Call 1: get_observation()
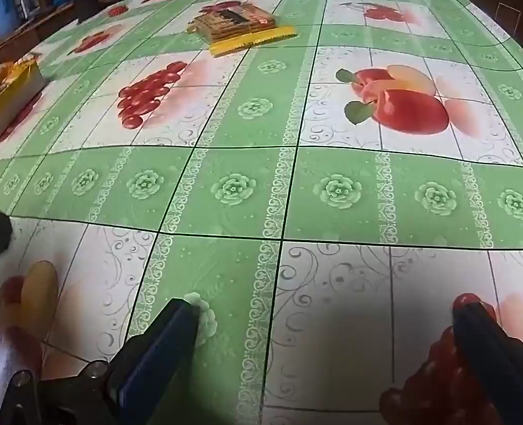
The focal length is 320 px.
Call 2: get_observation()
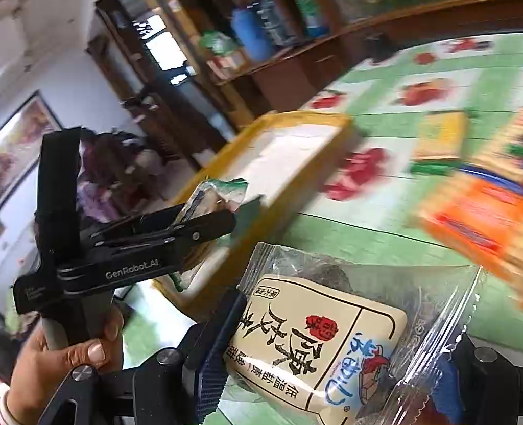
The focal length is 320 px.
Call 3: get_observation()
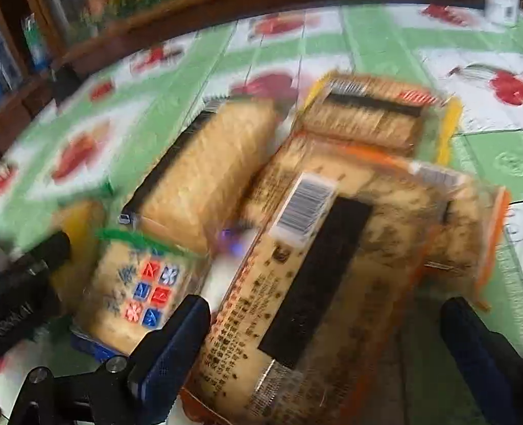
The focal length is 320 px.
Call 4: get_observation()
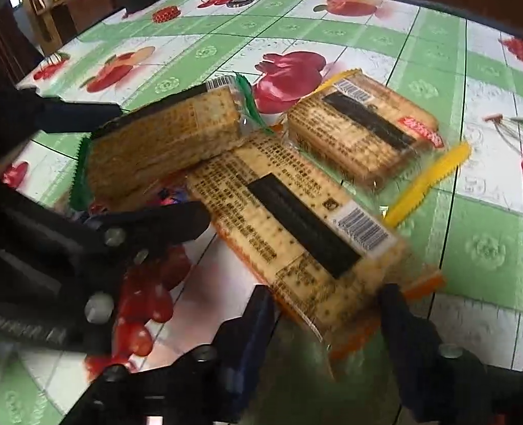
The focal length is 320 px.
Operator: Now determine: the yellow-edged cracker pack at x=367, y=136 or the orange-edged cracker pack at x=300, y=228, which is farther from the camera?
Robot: the yellow-edged cracker pack
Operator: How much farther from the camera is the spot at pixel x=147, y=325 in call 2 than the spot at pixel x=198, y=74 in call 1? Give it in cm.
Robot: 11.4 cm
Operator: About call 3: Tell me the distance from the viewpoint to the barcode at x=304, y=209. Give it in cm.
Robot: ~10.8 cm
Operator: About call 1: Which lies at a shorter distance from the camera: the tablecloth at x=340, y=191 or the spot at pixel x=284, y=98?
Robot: the tablecloth at x=340, y=191
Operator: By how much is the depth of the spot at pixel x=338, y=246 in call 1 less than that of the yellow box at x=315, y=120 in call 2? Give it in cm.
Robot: 28.9 cm
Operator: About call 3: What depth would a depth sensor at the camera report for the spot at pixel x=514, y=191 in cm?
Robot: ~12.6 cm
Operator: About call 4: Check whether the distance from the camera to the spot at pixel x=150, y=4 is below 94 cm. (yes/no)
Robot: yes
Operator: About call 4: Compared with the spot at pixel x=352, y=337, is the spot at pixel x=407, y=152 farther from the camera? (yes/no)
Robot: yes
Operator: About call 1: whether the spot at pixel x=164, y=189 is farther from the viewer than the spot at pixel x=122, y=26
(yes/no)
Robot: no
